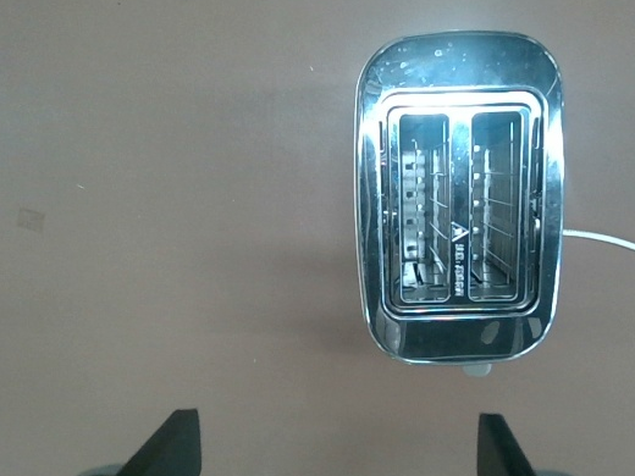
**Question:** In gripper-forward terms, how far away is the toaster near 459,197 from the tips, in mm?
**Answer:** 198 millimetres ahead.

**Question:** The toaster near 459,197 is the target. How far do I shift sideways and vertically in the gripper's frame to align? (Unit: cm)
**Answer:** The gripper should go 7.6 centimetres to the right and 7.8 centimetres up.

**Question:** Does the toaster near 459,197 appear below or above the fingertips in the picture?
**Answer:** In the picture, the toaster near 459,197 is above the fingertips.

